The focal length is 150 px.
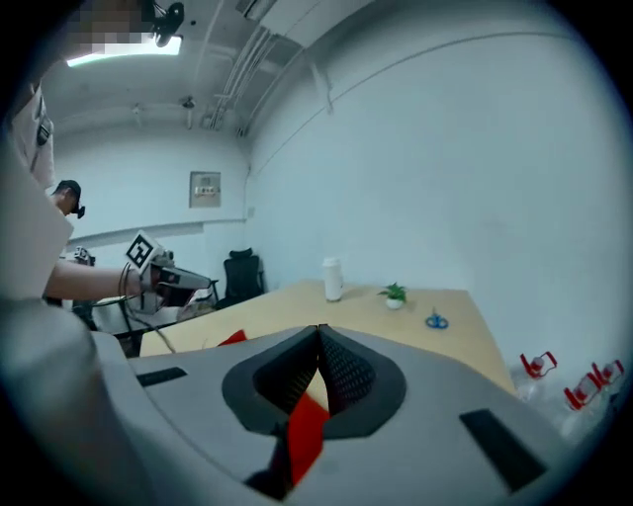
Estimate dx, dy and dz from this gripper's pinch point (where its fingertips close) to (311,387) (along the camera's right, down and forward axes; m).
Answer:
(-0.005, 0.213, 0.130)

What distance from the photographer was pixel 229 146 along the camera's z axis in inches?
75.76

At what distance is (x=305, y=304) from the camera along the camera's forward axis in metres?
0.654

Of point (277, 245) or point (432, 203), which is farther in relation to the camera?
point (277, 245)

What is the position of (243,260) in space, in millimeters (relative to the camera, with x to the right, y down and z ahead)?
(-1038, 105, 1992)

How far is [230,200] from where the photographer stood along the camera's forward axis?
2039 mm

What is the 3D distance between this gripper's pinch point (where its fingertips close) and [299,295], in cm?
69.1

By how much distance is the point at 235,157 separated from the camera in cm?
201.5

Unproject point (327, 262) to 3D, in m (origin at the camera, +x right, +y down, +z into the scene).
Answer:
(0.045, 0.041, 0.643)

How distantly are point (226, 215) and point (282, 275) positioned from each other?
1280 mm

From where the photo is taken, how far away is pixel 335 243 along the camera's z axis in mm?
1095

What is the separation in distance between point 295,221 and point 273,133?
1.223m

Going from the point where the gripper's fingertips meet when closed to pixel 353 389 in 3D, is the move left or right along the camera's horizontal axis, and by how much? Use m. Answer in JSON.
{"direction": "right", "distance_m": 0.025}

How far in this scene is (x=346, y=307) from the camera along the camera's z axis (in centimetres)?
59.1

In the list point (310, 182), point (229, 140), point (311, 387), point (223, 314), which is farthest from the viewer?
point (229, 140)

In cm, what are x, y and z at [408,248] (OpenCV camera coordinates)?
(48.5, -2.4, 72.4)

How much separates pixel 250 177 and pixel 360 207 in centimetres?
200.2

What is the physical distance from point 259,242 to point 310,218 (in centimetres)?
113.5

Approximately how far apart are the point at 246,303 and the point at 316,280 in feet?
1.609

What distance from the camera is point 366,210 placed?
0.879 meters

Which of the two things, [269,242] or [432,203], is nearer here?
[432,203]

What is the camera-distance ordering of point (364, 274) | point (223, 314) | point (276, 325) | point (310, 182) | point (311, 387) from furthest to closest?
point (310, 182) → point (364, 274) → point (223, 314) → point (276, 325) → point (311, 387)

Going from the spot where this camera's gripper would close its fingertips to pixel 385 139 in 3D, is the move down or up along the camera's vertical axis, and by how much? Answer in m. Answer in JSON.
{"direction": "up", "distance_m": 0.705}

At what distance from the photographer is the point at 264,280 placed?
2135 millimetres

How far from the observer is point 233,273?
6.201ft

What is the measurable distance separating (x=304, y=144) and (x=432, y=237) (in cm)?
126.5

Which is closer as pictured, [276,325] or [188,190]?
[276,325]
